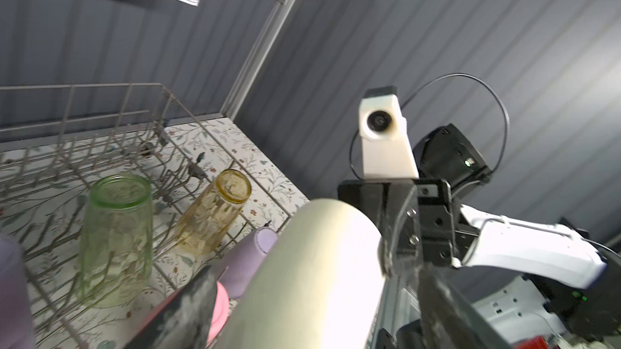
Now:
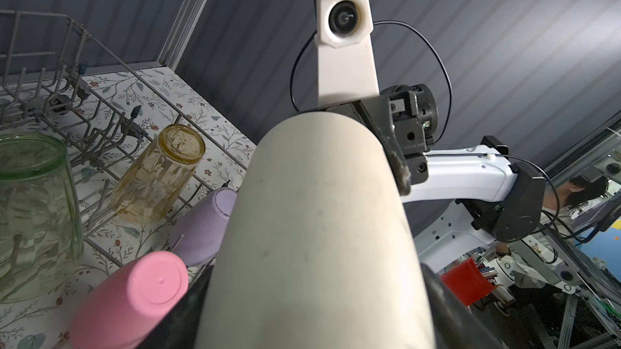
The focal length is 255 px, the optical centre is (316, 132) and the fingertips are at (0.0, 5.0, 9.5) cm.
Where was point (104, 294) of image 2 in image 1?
[163, 311]
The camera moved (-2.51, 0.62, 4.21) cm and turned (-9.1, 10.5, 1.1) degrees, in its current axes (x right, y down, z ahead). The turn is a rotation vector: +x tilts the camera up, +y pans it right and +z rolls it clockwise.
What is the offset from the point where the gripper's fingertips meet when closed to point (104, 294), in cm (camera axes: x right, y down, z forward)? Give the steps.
Match in image 1: (163, 311)
Lens distortion: small, but non-square pixels can throw off triangulation
Depth ≈ 24.2 cm
Right of the camera ≈ -20.1 cm
Down from the camera ≈ 14.4 cm
From the fingertips = (right, down, depth) − fingertips = (-20.1, 14.4, 24.2) − (0.0, 5.0, 9.5) = (-20.1, 9.4, 14.7) cm
Would closing now pinch that exact spot? no
